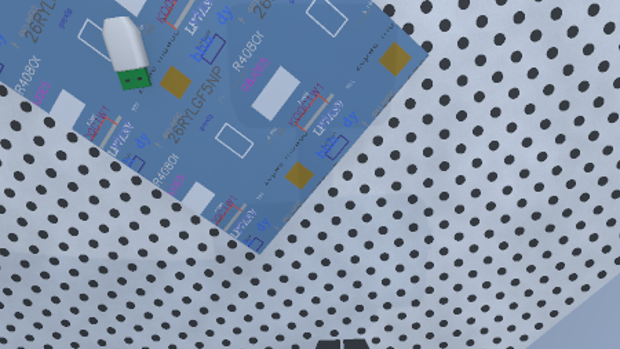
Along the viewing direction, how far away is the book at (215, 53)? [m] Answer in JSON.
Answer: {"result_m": 0.212}
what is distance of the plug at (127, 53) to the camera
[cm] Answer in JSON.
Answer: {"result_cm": 20.5}
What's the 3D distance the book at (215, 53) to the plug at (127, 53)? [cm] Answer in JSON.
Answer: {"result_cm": 4.1}
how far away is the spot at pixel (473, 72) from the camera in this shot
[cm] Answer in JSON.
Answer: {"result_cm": 22.0}
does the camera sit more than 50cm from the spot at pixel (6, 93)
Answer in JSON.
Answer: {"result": false}
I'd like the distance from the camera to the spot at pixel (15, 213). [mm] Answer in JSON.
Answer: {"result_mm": 260}
